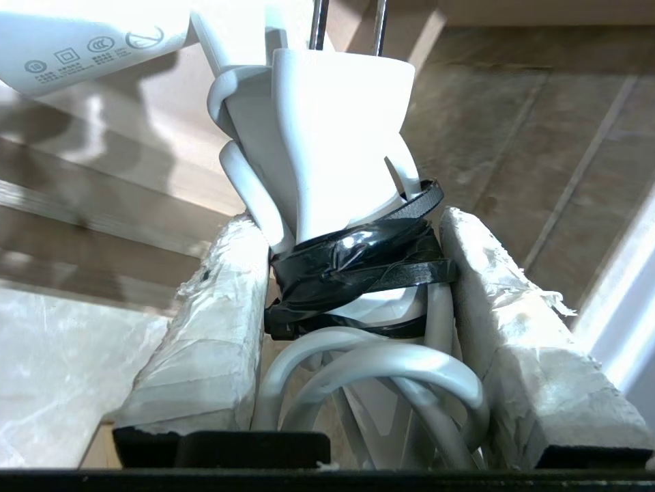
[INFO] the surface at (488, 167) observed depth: 429mm.
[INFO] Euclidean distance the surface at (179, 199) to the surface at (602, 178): 383mm.
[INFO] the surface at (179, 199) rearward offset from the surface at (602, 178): 97mm.
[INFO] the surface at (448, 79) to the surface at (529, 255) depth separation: 120mm.
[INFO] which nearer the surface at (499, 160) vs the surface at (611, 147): The surface at (611, 147).
